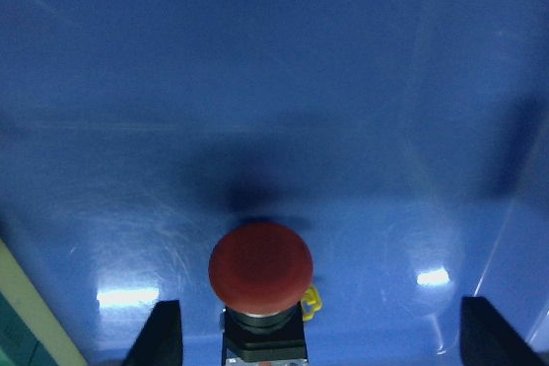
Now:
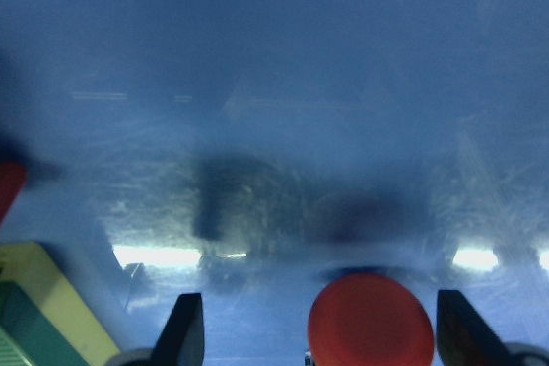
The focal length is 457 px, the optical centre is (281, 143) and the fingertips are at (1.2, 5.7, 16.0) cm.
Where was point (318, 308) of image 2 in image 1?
[219, 249]
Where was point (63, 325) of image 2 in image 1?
out of view
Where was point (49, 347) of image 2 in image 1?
out of view
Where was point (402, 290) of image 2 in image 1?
[290, 233]
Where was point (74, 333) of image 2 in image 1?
[7, 288]
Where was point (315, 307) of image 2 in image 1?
[217, 248]
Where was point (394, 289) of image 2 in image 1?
[285, 231]
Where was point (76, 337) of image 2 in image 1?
[10, 292]
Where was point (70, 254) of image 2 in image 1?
[1, 212]
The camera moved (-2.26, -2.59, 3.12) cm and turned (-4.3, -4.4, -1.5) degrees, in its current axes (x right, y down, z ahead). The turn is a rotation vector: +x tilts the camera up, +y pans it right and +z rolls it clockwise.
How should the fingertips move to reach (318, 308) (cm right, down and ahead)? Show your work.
Match in image 1: (219, 249)
Lens distortion: small
Corrected for the turn = (219, 249) rotated by (4.3, 4.4, 1.5) degrees = (253, 212)
Shift in y = 212 - 308 = -96 px
Pixels from centre = 212 - 143 = 69 px
Depth = (focal length × move down - pixels from centre × move ahead) / shift = (457 × (-2.59) - 69 × 3.12) / (-96) = (-1183.63 - 215.28) / (-96) = -1398.91 / (-96) = 14.6 cm
Right of the camera = (x - centre x) × depth / focal length = (318 - 281) × 14.6 / 457 = 1.2 cm
Down from the camera = (y - centre y) × depth / focal length = (308 - 143) × 14.6 / 457 = 5.3 cm
Offset = (right, down, depth) - fingertips = (1.2, 5.3, 14.6) - (1.2, 5.7, 16.0) = (0.0, -0.4, -1.4) cm
Between the fingers? yes
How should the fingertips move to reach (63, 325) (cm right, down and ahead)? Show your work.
Match in image 1: out of view, so can't triangulate
Depth ≈ 15.3 cm
Right of the camera = (x - centre x) × depth / focal length = (63 - 281) × 15.3 / 457 = -7.3 cm
Down from the camera = (y - centre y) × depth / focal length = (325 - 143) × 15.3 / 457 = 6.1 cm
Offset = (right, down, depth) - fingertips = (-7.3, 6.1, 15.3) - (1.2, 5.7, 16.0) = (-8.5, 0.4, -0.7) cm
Between the fingers? no
